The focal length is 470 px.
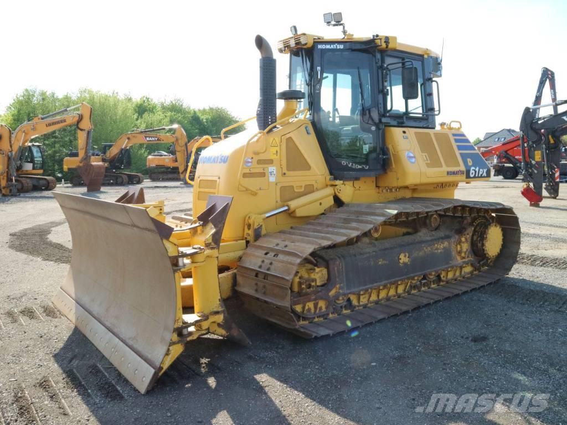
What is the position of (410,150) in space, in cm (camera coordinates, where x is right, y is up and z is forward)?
(163, 79, 607)

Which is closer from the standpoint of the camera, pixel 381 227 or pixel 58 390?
pixel 58 390

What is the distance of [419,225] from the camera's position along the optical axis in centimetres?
609

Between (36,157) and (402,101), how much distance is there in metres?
21.8

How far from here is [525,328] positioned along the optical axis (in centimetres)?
476

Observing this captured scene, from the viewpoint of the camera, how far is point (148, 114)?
48.7 metres

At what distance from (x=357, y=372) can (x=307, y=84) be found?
3333 mm

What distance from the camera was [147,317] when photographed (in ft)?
13.1

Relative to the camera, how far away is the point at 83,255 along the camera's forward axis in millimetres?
5262

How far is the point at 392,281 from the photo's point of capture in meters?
5.40

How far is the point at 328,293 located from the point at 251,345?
0.93m

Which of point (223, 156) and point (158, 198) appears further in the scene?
point (158, 198)

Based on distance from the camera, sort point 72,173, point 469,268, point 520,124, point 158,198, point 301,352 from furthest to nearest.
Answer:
point 72,173 > point 158,198 > point 520,124 > point 469,268 > point 301,352

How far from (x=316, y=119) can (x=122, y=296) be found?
2.92 m

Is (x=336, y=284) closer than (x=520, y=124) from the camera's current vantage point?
Yes

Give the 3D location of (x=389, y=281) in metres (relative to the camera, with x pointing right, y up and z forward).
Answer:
(1.20, -0.79, 5.37)

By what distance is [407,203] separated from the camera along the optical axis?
5.62 m

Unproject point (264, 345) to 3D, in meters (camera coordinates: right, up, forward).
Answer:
(-0.17, -1.25, 4.46)

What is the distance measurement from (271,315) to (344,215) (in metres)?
1.40

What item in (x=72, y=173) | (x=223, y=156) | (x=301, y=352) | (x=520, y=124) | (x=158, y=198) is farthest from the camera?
(x=72, y=173)

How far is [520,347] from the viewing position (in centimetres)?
429

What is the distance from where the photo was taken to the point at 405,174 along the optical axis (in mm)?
5938

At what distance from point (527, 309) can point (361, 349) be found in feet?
7.59
